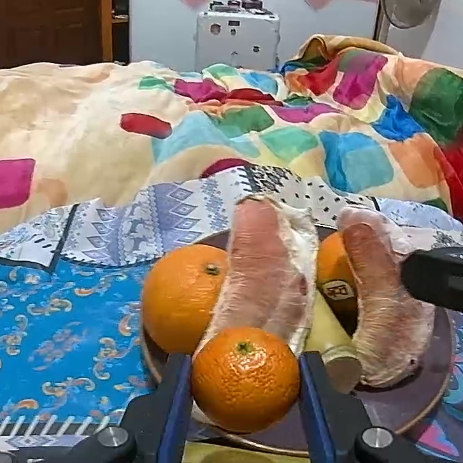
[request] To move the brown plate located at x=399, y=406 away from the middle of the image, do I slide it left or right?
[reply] right
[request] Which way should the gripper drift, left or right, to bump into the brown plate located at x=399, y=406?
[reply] right
